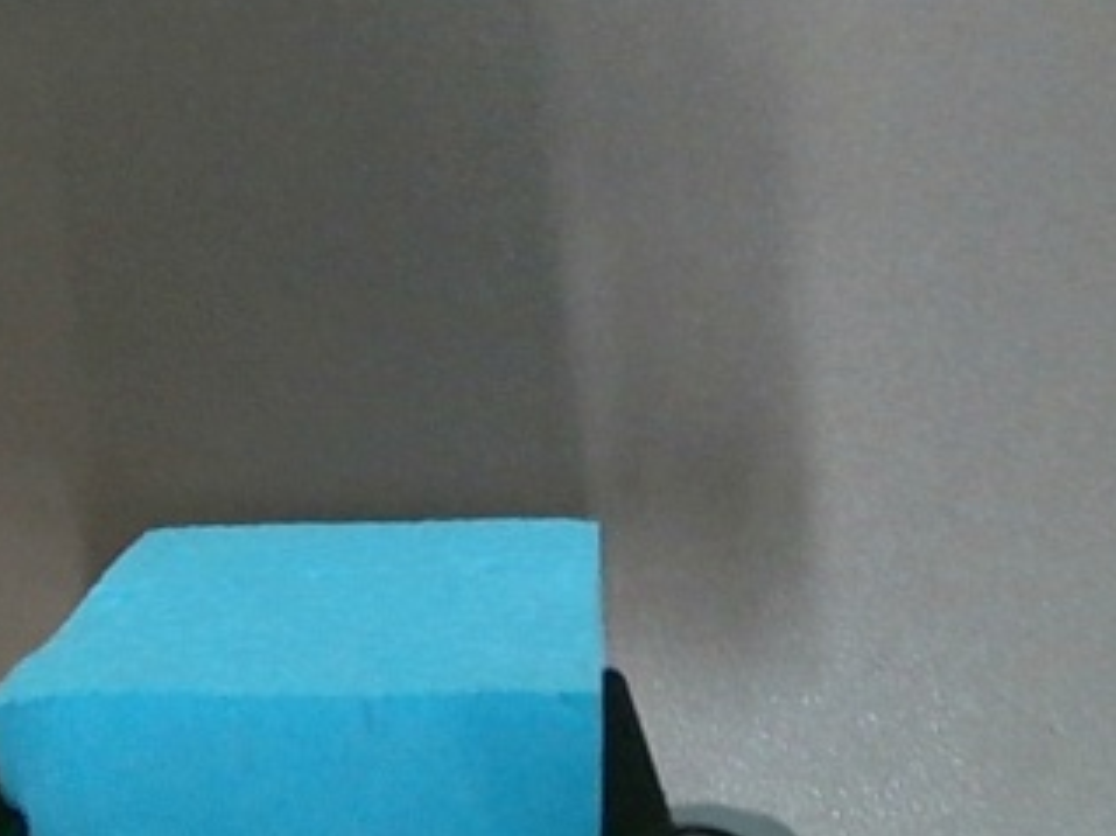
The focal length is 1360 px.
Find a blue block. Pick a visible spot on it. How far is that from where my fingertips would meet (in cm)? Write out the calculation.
Where the fingertips would meet: at (342, 732), depth ≈ 16.4 cm
Blue block: at (302, 750), depth ≈ 11.4 cm
Ahead = object depth - fingertip depth = 11.4 - 16.4 = -5.0 cm
Right of the fingertips ≈ 0.0 cm
Down from the fingertips ≈ -1.7 cm
Distance = √(ahead² + right² + down²) = √((-5.0)² + 0.0² + (-1.7)²) = 5.3 cm
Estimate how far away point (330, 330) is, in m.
0.188
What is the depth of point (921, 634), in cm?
17.7
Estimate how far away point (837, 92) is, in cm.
18.3
